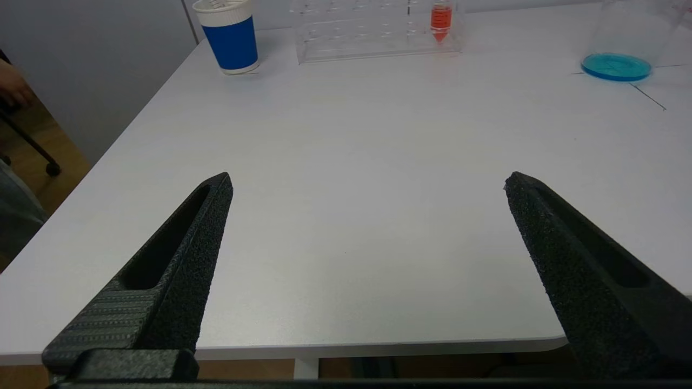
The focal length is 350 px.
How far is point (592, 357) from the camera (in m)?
0.077
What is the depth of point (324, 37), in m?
0.542
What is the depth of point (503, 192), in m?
0.292
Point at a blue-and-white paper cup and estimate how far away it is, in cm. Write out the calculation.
Pixel: (232, 35)
Opposite edges: (206, 38), (254, 32)
Size in pixels = √((254 - 206)² + (38 - 32)²) = 48 px
True size ≈ 6.8 cm
Depth = focal length · true size / size in pixels = 350 · 6.8 / 48 = 49.6 cm
